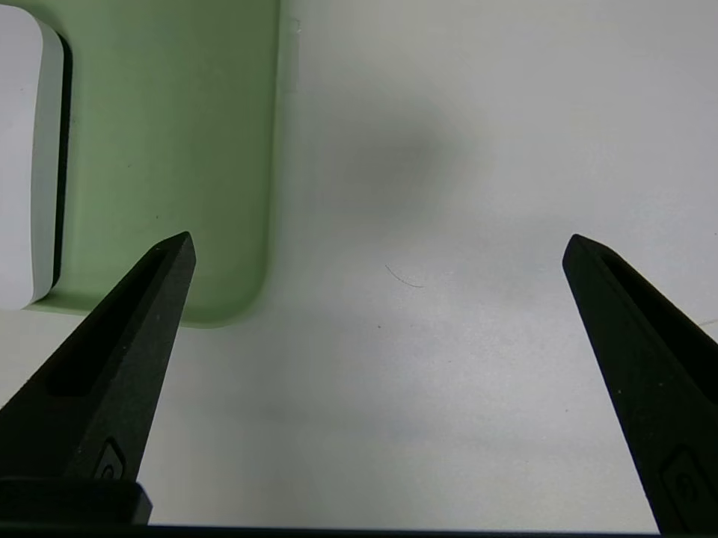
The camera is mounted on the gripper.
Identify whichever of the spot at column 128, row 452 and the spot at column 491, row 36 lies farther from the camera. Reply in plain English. The spot at column 491, row 36 is further away.
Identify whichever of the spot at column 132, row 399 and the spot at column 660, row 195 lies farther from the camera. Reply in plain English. The spot at column 660, row 195 is further away.
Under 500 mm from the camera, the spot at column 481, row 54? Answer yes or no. yes
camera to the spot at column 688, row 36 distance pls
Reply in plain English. The depth is 214 mm.
